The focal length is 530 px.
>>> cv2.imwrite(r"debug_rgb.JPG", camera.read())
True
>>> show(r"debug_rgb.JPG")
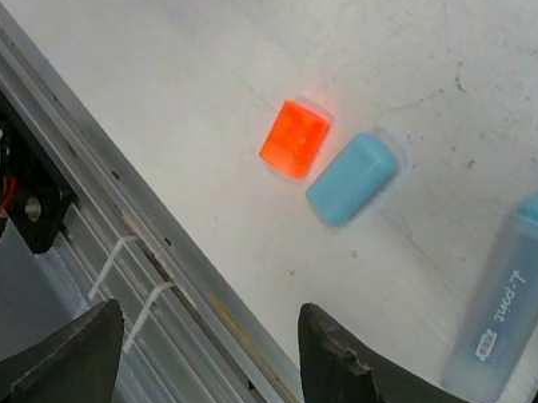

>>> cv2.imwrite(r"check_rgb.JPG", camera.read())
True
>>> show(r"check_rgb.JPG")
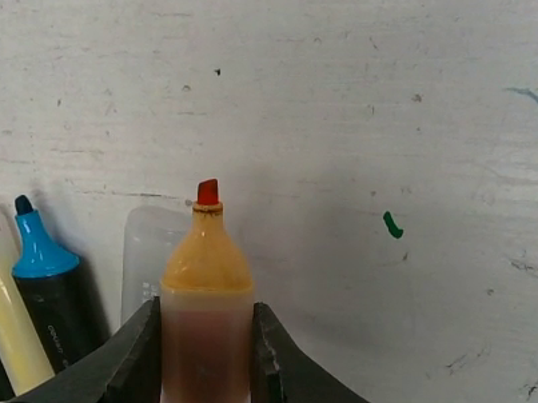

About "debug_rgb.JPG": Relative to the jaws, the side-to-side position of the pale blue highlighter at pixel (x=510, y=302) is 11cm right.
